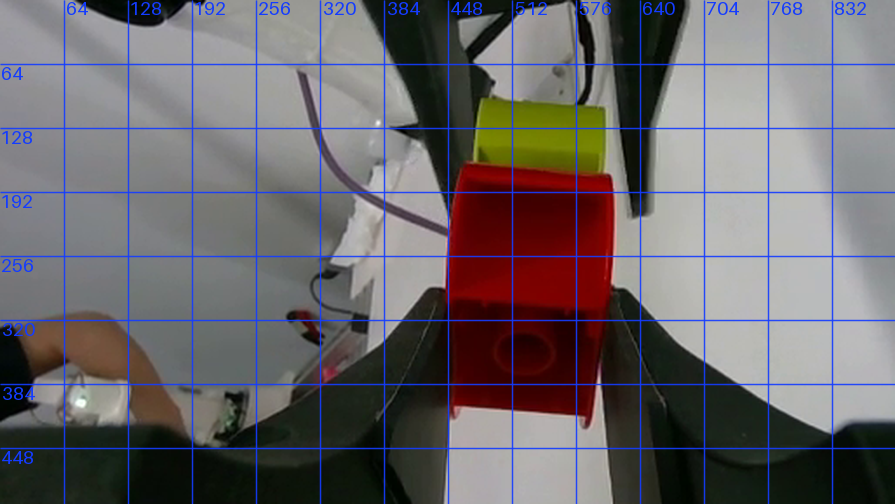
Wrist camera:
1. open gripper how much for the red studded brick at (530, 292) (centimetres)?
3.2cm
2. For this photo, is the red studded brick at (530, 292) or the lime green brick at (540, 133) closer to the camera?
the red studded brick
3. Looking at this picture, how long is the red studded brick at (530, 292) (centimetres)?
5.3cm
